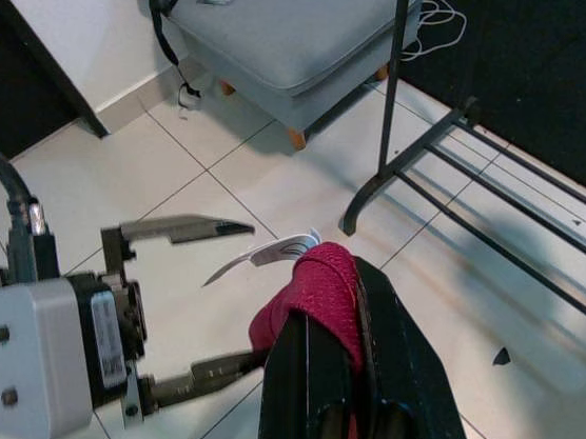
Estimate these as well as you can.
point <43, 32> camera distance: 100 centimeters
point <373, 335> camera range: 7 centimeters
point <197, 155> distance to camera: 119 centimeters
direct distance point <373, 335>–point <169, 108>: 133 centimeters
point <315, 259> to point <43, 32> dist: 118 centimeters
